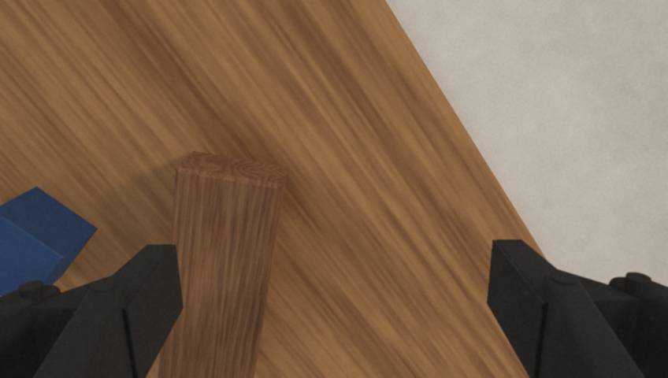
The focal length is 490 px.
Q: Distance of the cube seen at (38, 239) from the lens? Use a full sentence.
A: From where the picture was taken, the cube seen at (38, 239) is about 6.5 in away.
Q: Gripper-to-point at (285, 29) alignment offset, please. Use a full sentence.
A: Aiming the tool tip at the point at (285, 29) without moving forward requires 0.7 in left and 2.4 in up.
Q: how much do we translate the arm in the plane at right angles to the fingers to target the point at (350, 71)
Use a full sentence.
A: To aim the arm at the point at (350, 71), jog it 0.2 in right and 1.9 in up.
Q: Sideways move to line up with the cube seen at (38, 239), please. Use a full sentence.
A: The horizontal offset in the image from the tool tip to the cube seen at (38, 239) is 3.9 in left.
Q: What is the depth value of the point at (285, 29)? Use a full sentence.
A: The range from the camera to the point at (285, 29) is 6.7 in.
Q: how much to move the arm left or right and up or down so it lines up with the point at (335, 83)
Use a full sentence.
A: Aligning the claw with the point at (335, 83) in the gripper frame takes 0.0 in right and 1.7 in up.
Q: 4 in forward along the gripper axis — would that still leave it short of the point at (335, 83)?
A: No.
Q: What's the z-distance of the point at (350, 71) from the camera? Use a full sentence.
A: The distance between the lens and the point at (350, 71) is 6.9 in.
